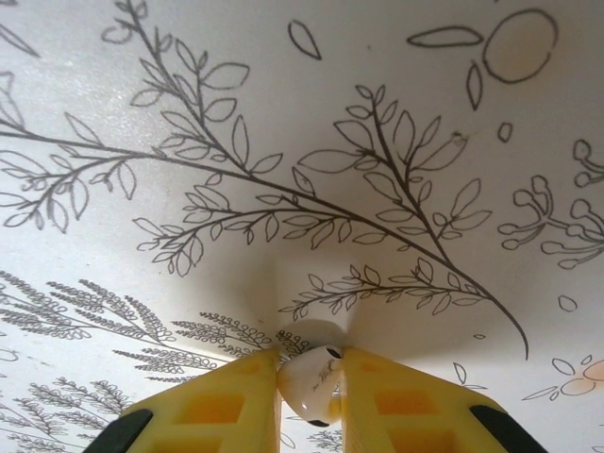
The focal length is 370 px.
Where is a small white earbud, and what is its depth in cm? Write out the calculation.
Position in the image: (309, 377)
Opposite edges: (309, 350), (309, 423)
Apparent span = 423 - 350 = 73 px
Actual span ≈ 1.7 cm
Distance from the camera = focal length * actual span / apparent span = 370 * 1.7 / 73 = 8.6 cm
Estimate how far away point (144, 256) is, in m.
0.071
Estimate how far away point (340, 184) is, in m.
0.061
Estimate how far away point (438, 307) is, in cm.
8.0
